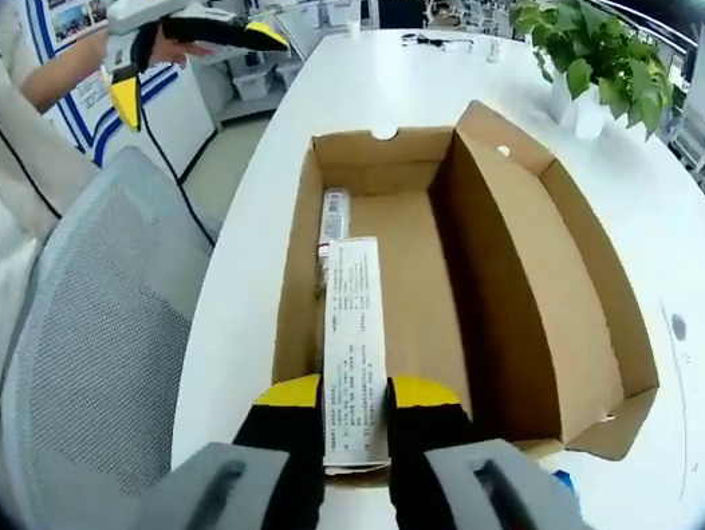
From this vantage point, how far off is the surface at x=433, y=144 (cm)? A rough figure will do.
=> 27
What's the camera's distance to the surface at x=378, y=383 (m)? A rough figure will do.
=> 0.11
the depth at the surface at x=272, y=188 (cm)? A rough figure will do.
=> 37
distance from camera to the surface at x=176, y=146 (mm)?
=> 1664
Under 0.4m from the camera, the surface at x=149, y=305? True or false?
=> True
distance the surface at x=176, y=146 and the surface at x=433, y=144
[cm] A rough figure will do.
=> 211
